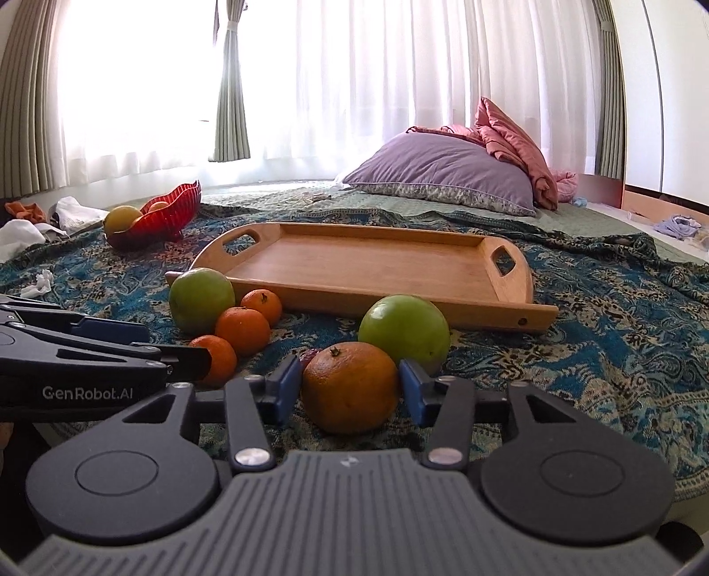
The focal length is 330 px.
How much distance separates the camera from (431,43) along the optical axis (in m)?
1.409

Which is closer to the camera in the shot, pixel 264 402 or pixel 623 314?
pixel 264 402

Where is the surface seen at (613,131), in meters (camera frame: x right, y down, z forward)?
(1.436, -0.821, 1.223)

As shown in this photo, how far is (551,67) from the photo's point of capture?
1269 millimetres

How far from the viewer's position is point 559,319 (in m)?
0.264

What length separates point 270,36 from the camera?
5.107ft

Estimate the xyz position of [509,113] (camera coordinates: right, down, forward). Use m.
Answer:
(0.876, -0.923, 1.483)

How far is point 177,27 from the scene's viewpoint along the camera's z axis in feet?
4.172

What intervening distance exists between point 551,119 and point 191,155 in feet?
6.482

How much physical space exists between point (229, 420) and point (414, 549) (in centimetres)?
5.2

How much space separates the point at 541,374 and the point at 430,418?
0.487ft

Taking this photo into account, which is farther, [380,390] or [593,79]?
[593,79]

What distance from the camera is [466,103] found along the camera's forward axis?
148.6 centimetres

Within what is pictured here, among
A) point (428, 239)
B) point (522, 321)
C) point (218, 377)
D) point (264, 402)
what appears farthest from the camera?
point (428, 239)

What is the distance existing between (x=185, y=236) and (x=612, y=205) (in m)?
2.027

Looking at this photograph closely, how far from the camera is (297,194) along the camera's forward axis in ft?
3.835

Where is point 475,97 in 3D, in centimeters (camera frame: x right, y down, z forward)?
(66.6, -97.5, 145.8)

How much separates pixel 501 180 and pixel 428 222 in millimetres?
445

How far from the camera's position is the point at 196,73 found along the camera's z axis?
1.512m

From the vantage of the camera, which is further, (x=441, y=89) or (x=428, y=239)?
(x=441, y=89)

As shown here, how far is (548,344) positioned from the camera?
0.756ft

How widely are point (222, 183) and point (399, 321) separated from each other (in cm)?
200.4

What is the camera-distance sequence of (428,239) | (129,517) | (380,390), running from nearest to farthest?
1. (129,517)
2. (380,390)
3. (428,239)
